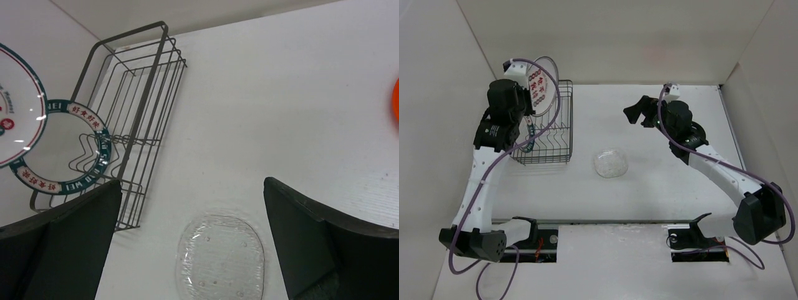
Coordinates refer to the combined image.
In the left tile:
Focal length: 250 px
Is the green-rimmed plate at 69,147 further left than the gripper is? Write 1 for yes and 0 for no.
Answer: 1
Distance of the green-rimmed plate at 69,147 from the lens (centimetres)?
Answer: 50.5 cm
